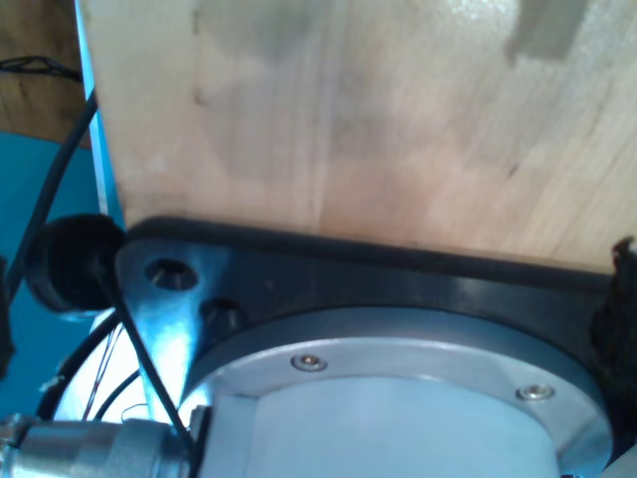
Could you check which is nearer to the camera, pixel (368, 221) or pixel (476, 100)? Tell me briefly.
It looks like pixel (476, 100) is nearer.
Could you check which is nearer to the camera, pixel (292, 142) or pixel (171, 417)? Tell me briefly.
It looks like pixel (292, 142) is nearer.
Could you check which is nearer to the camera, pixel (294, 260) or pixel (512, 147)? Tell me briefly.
It looks like pixel (512, 147) is nearer.
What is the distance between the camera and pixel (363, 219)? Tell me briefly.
Pixel (363, 219) sits about 12.9 cm away.
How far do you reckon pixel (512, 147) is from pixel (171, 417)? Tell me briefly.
About 10.0 cm apart.
